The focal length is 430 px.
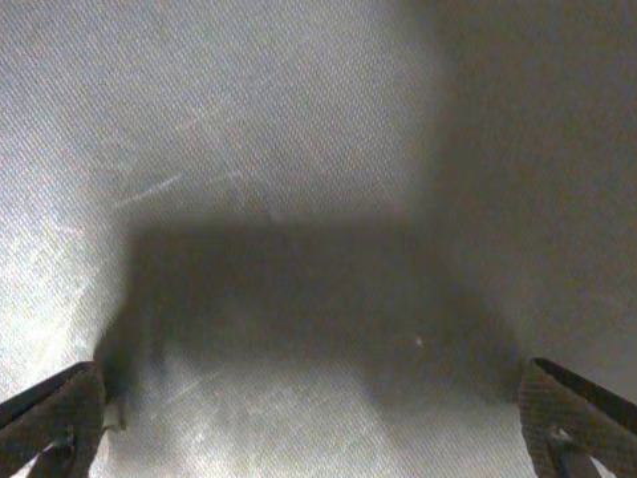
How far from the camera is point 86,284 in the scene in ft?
0.312

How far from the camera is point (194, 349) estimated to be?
0.098 meters

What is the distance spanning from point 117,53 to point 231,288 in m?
0.056

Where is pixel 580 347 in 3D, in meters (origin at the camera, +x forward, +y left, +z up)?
(0.100, -0.060, -0.025)

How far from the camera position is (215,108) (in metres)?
0.091

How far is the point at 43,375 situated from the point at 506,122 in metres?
0.119

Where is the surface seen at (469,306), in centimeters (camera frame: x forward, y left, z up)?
(9.8, -3.4, -1.5)

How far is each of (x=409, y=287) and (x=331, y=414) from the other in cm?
3.5

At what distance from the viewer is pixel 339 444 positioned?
102 mm

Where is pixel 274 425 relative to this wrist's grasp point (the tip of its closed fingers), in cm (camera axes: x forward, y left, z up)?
(0.6, 0.7, -0.9)

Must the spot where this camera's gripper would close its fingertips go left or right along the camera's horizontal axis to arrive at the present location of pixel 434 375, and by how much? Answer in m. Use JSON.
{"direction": "right", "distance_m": 0.030}

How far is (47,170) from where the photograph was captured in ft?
0.301

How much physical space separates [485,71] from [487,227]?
0.034 metres

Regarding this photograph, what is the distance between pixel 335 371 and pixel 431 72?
0.227ft

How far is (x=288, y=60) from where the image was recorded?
0.296 feet

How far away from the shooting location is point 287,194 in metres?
0.094

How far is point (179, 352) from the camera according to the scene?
98 mm

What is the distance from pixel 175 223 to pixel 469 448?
8.6cm

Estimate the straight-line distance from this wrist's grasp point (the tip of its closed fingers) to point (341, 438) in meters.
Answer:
0.017

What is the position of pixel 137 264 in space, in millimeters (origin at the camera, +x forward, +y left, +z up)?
(95, 41, -6)

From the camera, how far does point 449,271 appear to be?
9.7 cm
